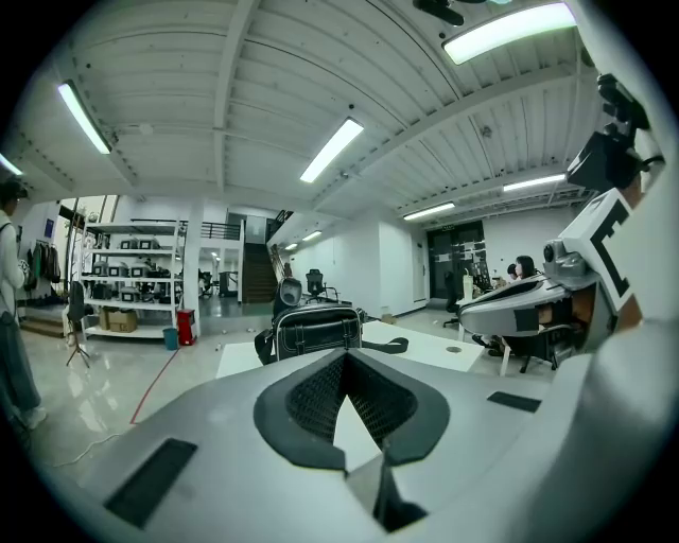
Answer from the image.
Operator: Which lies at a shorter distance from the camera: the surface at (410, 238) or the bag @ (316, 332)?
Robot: bag @ (316, 332)
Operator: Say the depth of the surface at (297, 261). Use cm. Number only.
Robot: 571.8
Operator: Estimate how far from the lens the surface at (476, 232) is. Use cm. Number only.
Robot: 336.6
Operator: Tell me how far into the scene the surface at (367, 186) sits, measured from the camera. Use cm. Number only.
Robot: 281.2
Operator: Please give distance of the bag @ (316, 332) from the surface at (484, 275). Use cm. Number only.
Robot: 166.8
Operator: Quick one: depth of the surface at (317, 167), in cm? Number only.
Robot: 172.4
